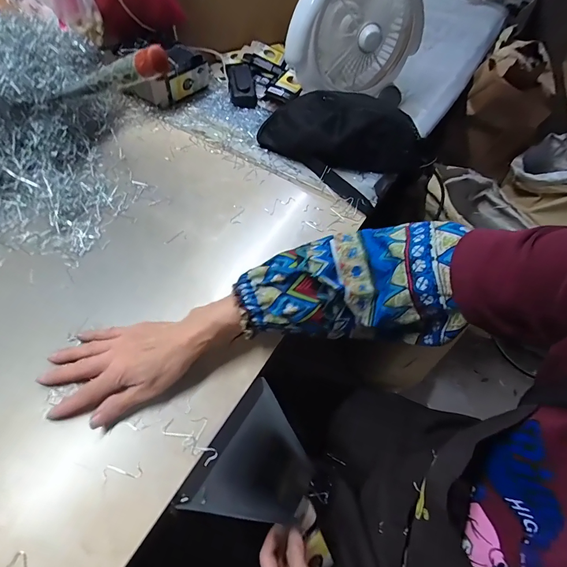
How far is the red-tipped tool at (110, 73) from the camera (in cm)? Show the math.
Edges: (51, 99), (167, 53)
Physical span across the line of sight ~ 15.1 cm
Span in pixels = sqrt((167 - 51)**2 + (99 - 53)**2) = 125 px
Focal length ~ 340 px
Distance = focal length * physical span / span in pixels = 340 * 15.1 / 125 = 41.1 cm
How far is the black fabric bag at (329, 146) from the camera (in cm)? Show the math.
Edges: (287, 102), (405, 180)
Physical span across the line of sight ~ 22.9 cm
Span in pixels = sqrt((405 - 287)**2 + (180 - 102)**2) = 141 px
Distance = focal length * physical span / span in pixels = 340 * 22.9 / 141 = 55.2 cm
